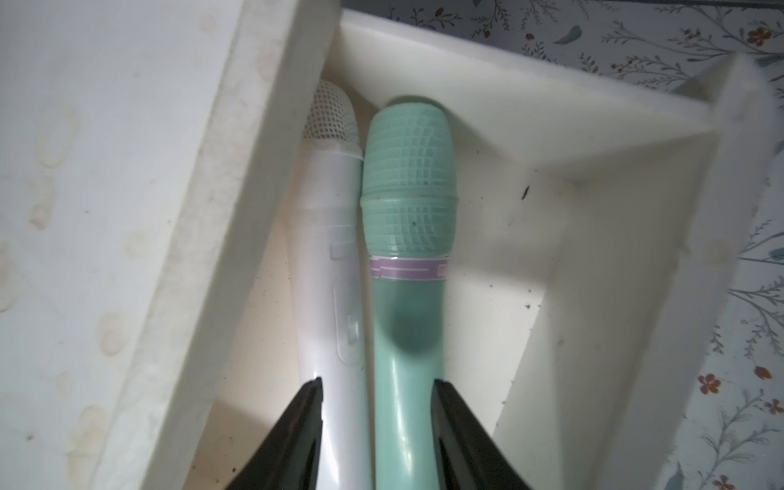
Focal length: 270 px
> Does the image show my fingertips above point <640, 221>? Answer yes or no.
No.
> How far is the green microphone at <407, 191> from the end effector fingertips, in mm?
71 millimeters.
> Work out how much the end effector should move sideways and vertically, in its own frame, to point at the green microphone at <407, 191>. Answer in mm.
10 millimeters to the right, 55 millimeters up.
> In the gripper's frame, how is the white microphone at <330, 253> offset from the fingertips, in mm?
23 millimeters to the left, 28 millimeters up, 45 millimeters forward.
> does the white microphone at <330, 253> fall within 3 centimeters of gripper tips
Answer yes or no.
No.
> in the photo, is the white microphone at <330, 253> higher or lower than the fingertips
Higher.
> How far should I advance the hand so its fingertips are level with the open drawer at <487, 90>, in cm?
5.0 centimeters.
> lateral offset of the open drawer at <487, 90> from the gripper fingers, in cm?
3.8 centimeters to the right.
